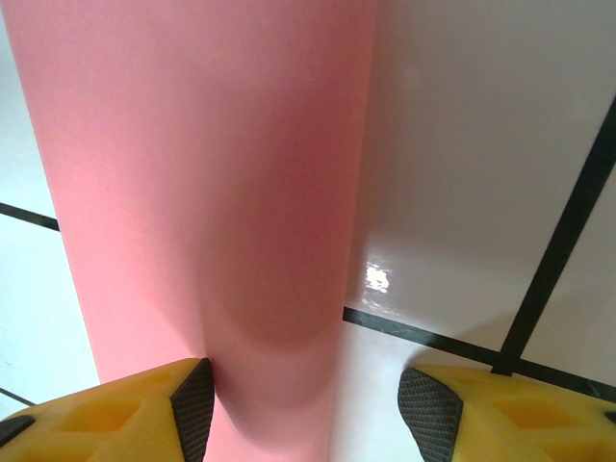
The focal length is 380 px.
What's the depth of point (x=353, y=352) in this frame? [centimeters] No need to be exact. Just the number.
9
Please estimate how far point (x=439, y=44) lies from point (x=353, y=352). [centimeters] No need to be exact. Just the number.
7
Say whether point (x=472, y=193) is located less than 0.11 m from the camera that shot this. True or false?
True
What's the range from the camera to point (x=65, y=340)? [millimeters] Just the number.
134
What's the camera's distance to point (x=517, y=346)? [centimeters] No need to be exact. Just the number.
8
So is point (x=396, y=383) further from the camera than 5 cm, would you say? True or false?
True
